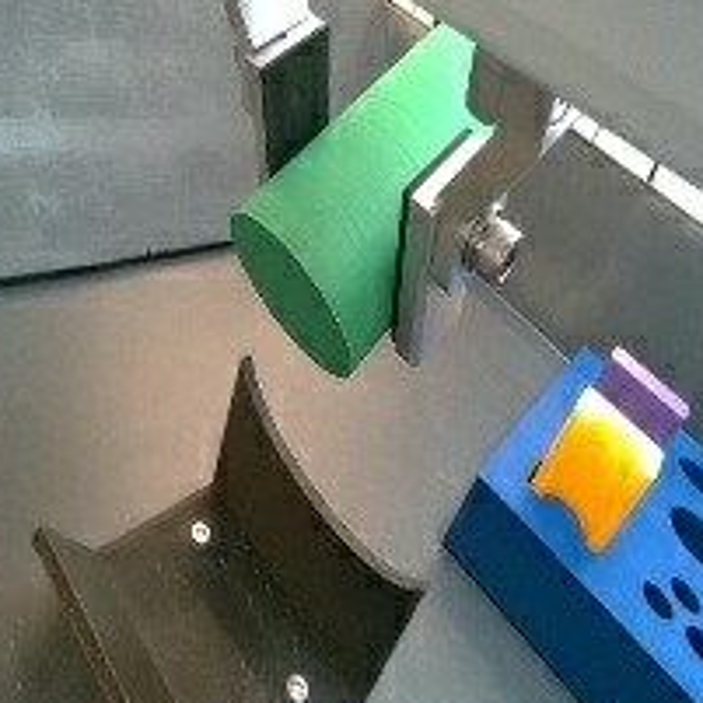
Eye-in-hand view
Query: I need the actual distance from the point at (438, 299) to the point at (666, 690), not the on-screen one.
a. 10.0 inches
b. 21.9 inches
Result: a
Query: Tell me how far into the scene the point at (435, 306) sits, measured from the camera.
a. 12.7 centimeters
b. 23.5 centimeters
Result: a
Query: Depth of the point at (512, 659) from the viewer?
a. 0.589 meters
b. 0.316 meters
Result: b
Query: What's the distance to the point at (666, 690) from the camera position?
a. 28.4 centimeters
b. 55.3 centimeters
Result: a
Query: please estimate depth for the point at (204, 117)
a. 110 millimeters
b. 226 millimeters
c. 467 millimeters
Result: c
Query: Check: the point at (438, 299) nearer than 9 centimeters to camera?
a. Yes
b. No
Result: b
